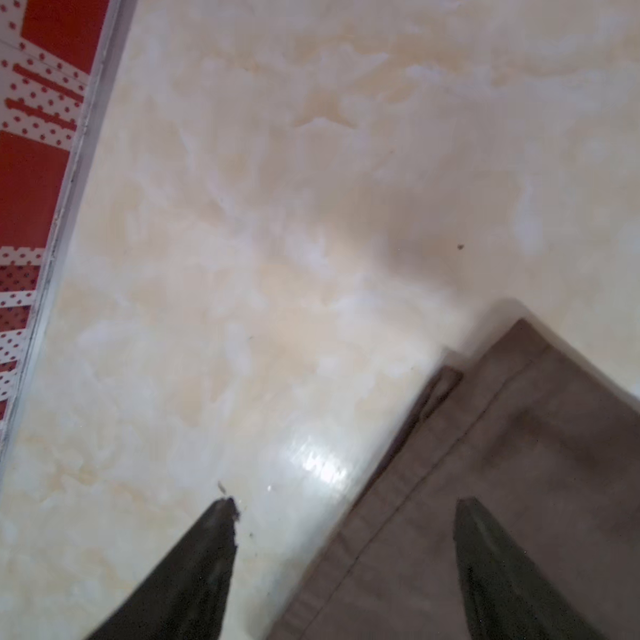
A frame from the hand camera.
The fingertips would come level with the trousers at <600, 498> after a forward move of 0.035 meters.
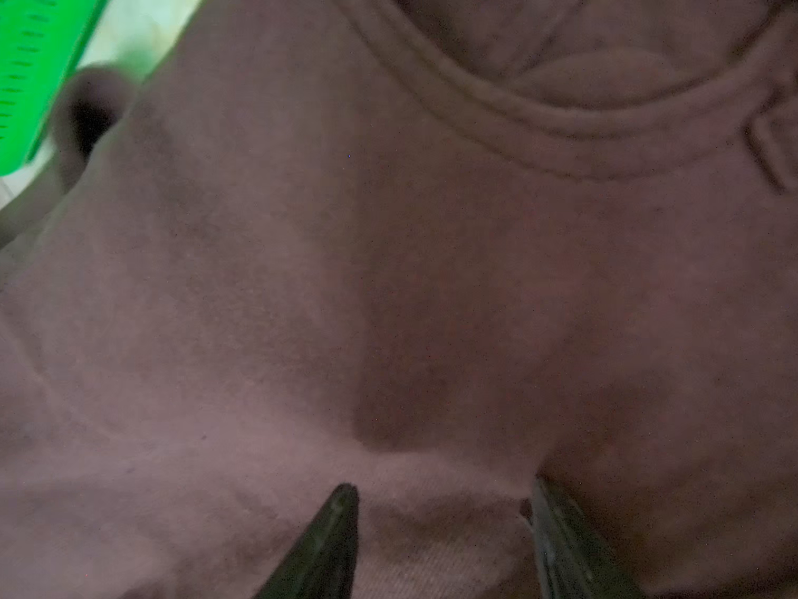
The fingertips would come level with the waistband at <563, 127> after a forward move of 0.038 meters.
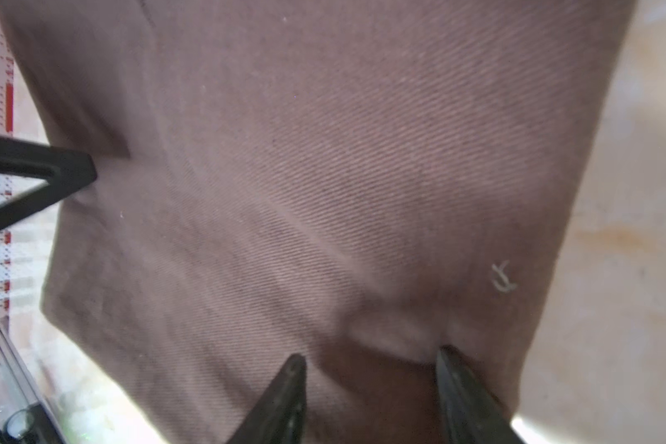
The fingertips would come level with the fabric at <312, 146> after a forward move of 0.029 meters.
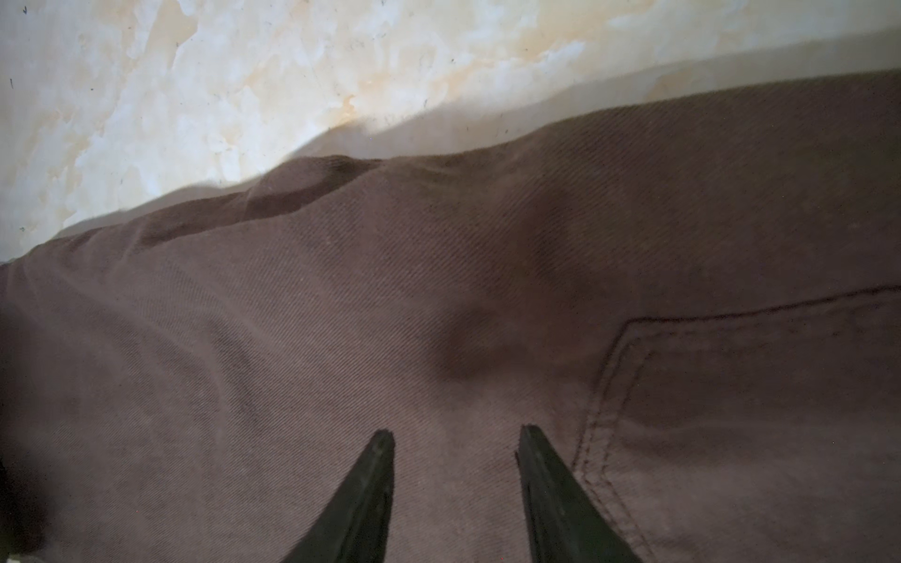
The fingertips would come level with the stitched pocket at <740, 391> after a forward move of 0.011 meters.
